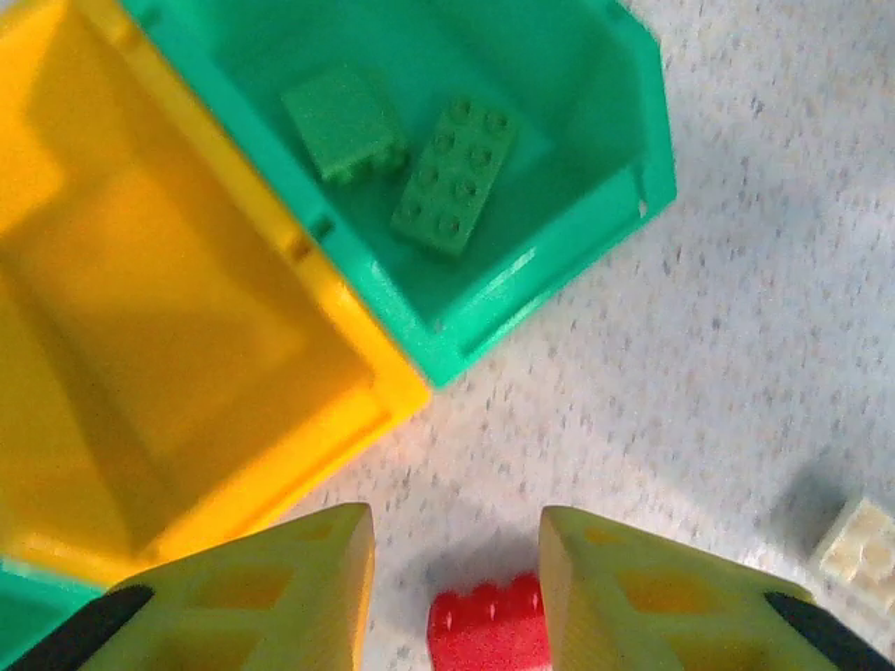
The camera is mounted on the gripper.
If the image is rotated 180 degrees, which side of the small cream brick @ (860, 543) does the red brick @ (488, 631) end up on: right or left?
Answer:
Right.
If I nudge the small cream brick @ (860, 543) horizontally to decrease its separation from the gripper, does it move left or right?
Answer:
Left.
